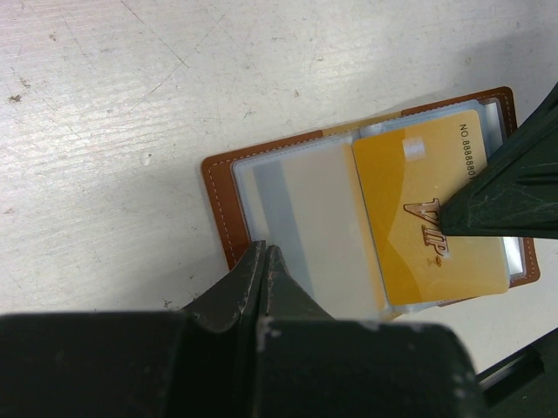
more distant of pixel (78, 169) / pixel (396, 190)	pixel (396, 190)
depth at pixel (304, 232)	15.8 cm
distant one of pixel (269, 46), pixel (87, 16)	pixel (269, 46)
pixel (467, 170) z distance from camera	14.8 cm
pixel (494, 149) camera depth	16.0 cm
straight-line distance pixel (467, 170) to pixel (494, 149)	2.5 cm
